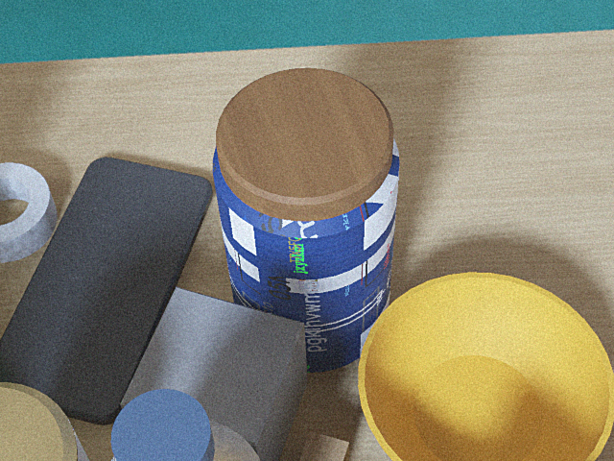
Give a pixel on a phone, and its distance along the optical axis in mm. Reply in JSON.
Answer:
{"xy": [104, 285], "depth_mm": 538}

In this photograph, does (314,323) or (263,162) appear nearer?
(263,162)

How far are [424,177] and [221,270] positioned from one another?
127mm

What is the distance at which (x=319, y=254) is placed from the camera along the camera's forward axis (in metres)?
0.42

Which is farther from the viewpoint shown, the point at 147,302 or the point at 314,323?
the point at 147,302

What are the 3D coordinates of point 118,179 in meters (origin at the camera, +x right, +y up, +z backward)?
(-0.105, 0.029, -0.577)

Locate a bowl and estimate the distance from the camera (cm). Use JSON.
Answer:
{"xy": [485, 375], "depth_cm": 50.7}

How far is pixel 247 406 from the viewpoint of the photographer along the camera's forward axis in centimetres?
43.8

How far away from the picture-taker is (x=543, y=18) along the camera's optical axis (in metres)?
1.90

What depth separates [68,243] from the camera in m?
0.55

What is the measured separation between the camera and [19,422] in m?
0.37

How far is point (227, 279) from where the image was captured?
0.55 metres

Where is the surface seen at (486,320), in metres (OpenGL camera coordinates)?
(0.089, -0.044, -0.512)

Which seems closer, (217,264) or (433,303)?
(433,303)

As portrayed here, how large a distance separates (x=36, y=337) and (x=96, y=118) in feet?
0.50

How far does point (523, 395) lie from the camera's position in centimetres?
50.1

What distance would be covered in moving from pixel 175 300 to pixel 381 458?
0.403 ft

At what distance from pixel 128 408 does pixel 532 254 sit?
295 millimetres

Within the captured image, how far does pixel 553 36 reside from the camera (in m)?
0.64
